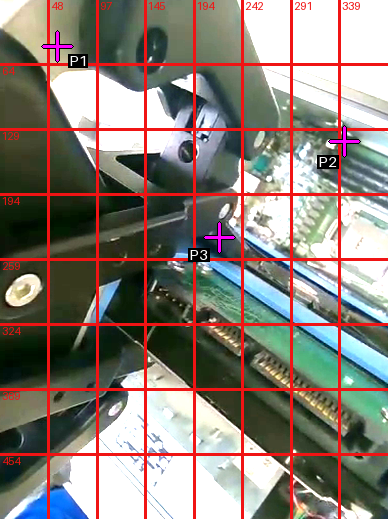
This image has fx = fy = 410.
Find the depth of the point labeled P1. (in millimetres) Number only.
65
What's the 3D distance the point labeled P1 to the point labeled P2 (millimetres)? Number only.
438
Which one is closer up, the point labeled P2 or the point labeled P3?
point labeled P3
